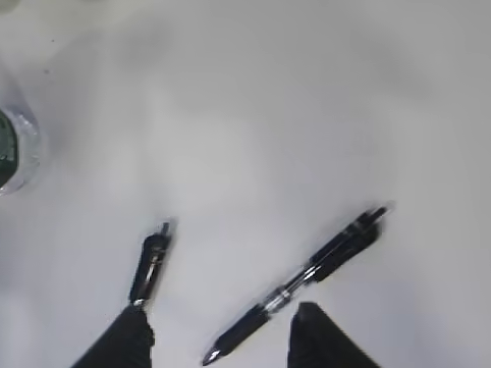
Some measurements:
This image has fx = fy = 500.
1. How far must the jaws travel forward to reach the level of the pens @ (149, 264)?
17.5 cm forward.
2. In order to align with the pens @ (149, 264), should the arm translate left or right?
Left, as far as I can tell.
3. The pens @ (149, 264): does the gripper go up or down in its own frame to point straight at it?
It's down in the gripper's frame.
